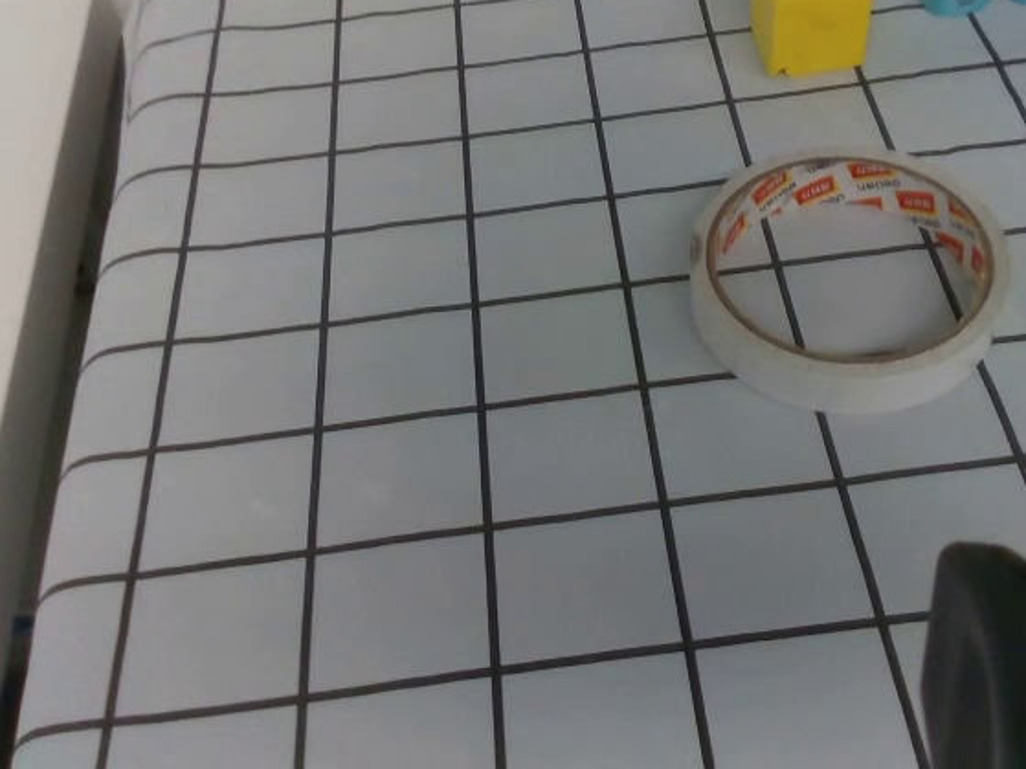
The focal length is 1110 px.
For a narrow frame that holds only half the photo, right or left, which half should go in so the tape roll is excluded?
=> left
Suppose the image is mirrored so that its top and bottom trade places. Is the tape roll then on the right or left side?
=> right
